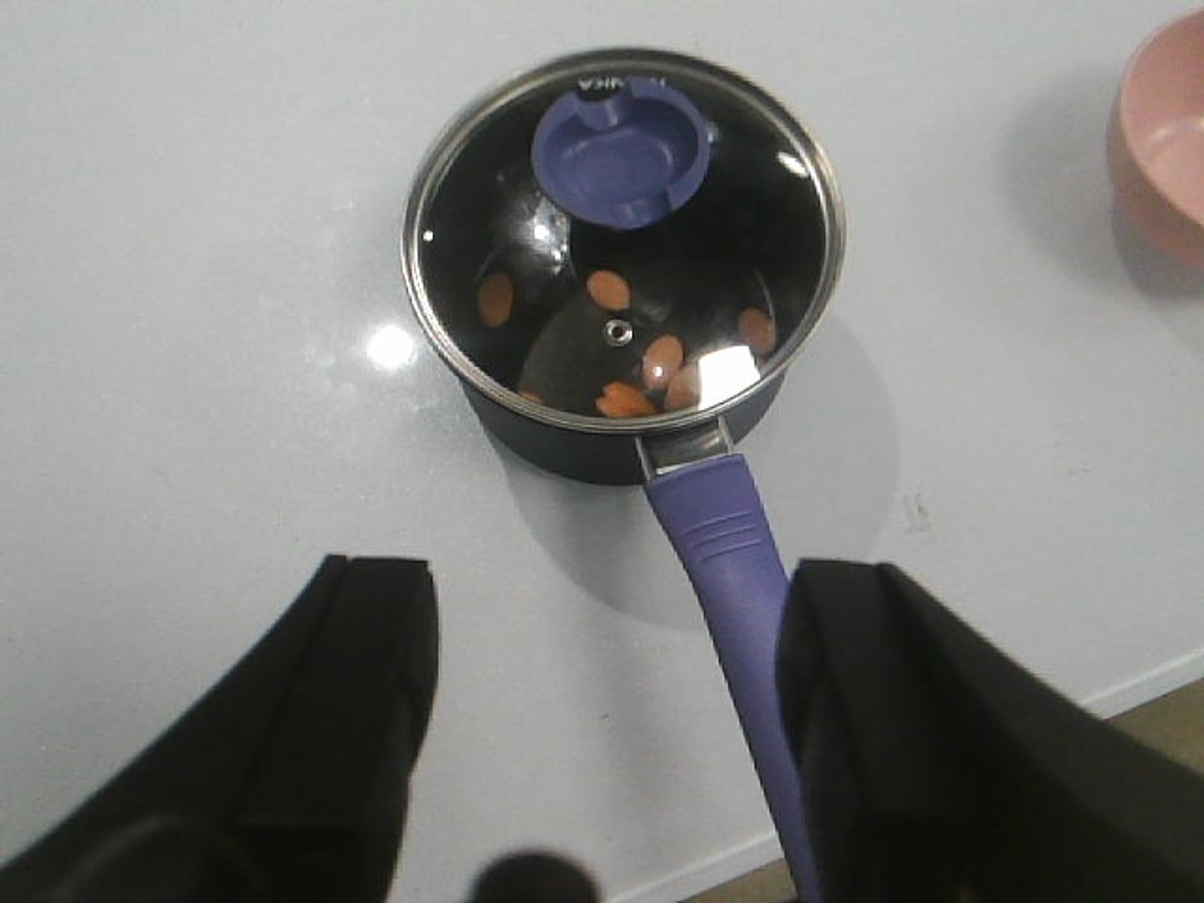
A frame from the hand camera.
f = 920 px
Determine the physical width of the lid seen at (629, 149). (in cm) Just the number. 16.8
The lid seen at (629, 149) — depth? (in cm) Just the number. 32.3
